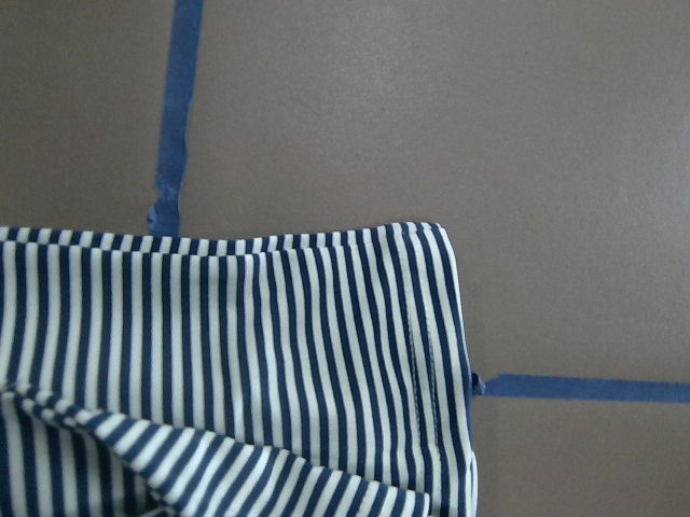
Distance of point (668, 213) from the lens in mm?
around 248 mm
Tell me the distance from the viewpoint to point (335, 190). In mm, please.
around 194 mm
Does point (226, 452) lie beyond 200 mm of the camera? True or false?
false
What depth does the camera see point (622, 348) at in mm?
around 233 mm
